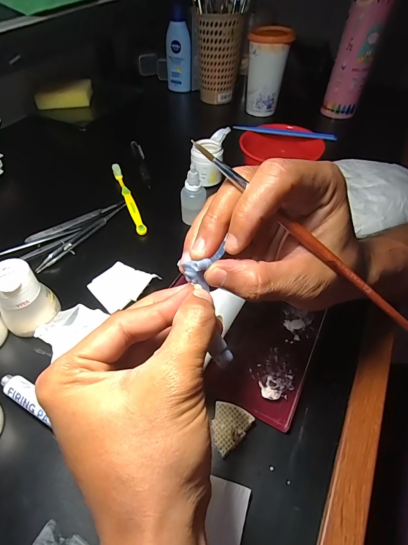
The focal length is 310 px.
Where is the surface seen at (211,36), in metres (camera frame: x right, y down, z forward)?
(0.012, -0.422, 0.563)

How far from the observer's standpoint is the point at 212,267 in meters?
0.17

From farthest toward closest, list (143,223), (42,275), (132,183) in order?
(132,183), (143,223), (42,275)

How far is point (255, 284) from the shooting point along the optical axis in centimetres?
16.5

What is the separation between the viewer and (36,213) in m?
0.53

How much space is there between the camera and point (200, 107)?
2.365 feet

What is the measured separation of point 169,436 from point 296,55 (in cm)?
78.5

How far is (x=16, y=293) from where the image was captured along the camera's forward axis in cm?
24.9

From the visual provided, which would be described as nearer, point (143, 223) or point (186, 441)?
point (186, 441)

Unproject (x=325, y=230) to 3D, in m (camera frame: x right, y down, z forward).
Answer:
(0.070, -0.024, 0.183)

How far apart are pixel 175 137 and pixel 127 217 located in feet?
1.47

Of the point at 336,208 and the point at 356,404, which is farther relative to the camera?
the point at 356,404

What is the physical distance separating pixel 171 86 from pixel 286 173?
66.2cm

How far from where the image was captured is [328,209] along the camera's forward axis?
0.18 meters

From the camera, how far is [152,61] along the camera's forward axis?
74.7cm

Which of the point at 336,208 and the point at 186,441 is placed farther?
the point at 336,208

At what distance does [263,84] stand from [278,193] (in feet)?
1.66

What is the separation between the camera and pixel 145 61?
744 mm

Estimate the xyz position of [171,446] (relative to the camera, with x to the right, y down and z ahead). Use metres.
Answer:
(-0.013, 0.069, 0.120)

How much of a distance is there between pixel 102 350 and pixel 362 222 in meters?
0.32

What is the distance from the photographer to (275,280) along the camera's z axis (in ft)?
0.56

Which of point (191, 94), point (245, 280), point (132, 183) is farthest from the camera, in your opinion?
point (191, 94)

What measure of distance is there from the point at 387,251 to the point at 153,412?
206 millimetres
